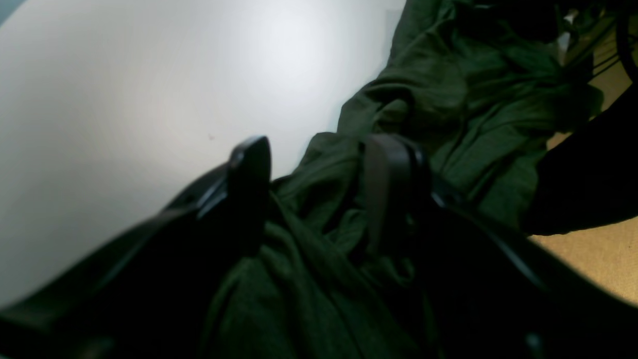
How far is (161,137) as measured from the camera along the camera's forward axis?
9.43 inches

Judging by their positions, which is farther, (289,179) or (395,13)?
(395,13)

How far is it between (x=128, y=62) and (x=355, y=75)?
214 millimetres

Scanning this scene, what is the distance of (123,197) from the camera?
0.722 ft

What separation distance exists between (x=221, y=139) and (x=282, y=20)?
0.496 ft

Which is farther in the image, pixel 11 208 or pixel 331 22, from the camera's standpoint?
pixel 331 22

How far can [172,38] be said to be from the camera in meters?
0.280

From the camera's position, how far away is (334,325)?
0.159 metres

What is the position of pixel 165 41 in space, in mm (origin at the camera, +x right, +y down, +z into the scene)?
(-150, -134, 278)

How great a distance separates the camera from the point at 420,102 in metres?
0.227

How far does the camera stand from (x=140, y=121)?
0.245m

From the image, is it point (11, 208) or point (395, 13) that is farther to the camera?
point (395, 13)

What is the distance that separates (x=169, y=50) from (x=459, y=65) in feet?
0.943

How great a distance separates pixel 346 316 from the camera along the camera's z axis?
163 millimetres

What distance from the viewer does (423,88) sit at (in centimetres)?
24.5

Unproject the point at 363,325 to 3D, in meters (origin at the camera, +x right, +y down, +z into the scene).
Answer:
(0.026, 0.085, 0.161)

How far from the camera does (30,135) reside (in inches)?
9.26

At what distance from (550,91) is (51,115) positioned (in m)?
0.460

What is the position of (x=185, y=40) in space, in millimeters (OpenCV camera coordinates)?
(-131, -137, 279)

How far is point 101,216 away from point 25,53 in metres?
0.191

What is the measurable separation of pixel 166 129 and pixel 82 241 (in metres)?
0.104
